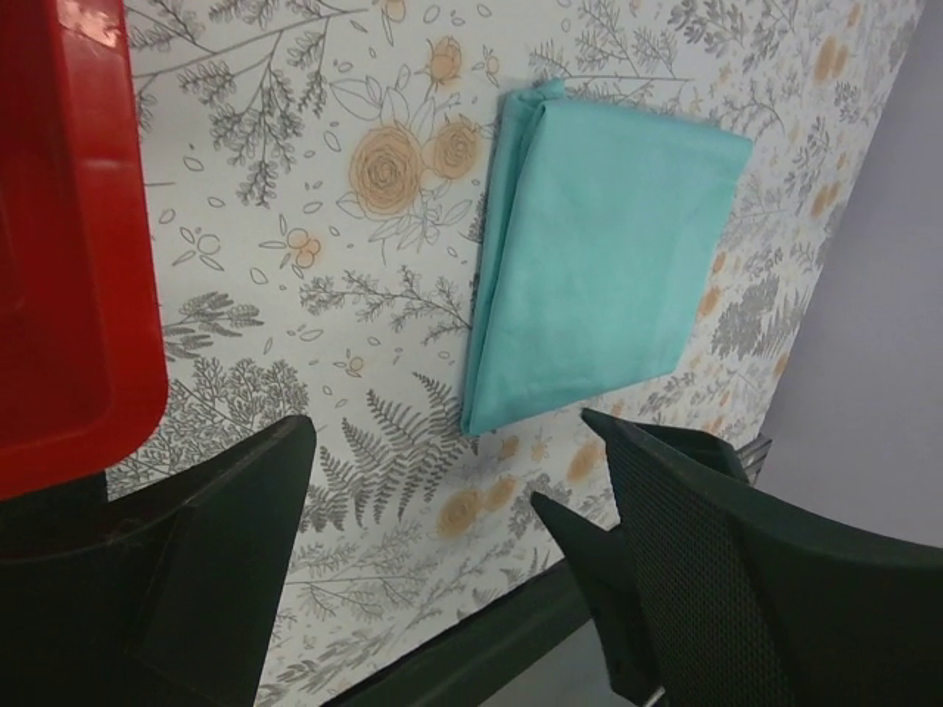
Lateral offset, tool tip to the teal cloth located at 610,198 (inches)?

Right by 3.6 inches

Give me the depth of the teal cloth located at 610,198. Give it in inches.

13.9 inches

